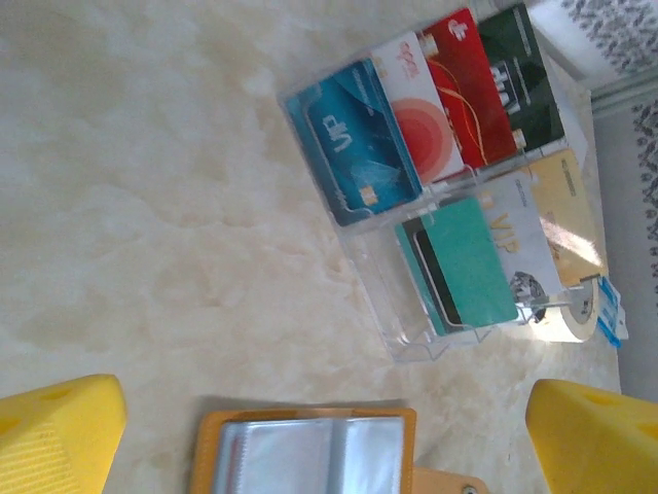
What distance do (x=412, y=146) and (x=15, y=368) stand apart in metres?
0.23

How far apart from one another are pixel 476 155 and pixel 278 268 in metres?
0.14

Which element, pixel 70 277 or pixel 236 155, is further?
pixel 236 155

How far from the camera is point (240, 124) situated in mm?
234

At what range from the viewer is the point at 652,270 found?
612 millimetres

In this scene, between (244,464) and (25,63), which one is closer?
(25,63)

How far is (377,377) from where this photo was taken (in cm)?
27.7

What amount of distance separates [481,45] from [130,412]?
0.27 m

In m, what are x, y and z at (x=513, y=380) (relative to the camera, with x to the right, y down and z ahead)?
(0.186, 0.126, 0.389)

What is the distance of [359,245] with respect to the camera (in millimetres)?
277

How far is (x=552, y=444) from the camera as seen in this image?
3.31 inches

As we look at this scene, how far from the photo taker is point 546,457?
8.9cm

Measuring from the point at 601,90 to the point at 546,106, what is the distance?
22.44 inches

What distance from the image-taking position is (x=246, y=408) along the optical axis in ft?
0.70

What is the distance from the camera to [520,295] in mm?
269

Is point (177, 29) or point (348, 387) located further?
point (348, 387)

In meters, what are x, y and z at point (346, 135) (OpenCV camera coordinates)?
(0.015, -0.070, 0.246)

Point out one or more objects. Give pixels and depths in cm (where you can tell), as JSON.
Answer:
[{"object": "red card", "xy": [469, 89], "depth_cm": 23.9}, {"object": "white-and-red card", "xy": [423, 113], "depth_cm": 24.1}, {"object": "grey card", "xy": [524, 231], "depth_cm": 25.6}, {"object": "blue card", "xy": [356, 139], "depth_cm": 24.5}, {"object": "black card", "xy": [518, 72], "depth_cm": 24.4}, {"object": "clear plastic rack", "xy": [412, 344]}]
